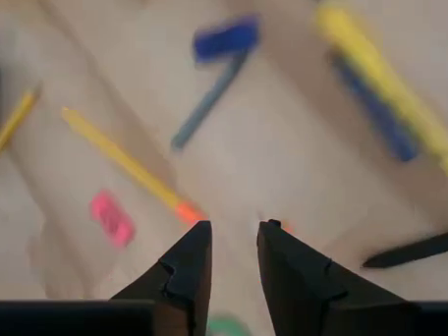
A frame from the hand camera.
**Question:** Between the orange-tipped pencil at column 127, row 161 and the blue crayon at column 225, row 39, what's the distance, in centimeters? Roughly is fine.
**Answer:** about 13 cm

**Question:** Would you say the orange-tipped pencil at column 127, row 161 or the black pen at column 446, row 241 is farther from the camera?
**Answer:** the orange-tipped pencil

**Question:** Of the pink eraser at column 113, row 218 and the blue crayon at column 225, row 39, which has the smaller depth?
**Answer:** the blue crayon

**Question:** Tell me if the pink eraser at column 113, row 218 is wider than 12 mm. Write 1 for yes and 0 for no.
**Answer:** 1

